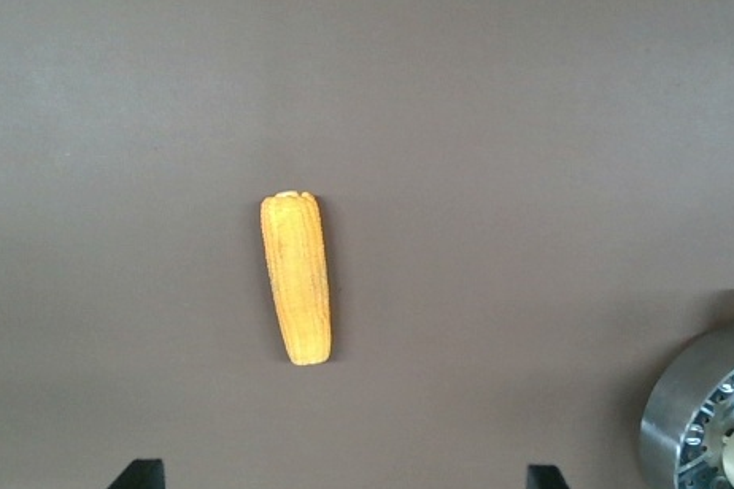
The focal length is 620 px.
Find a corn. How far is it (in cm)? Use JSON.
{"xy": [289, 213], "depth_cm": 52.4}
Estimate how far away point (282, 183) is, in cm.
56.3
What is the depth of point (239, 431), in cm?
59.4
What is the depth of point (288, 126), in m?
0.556
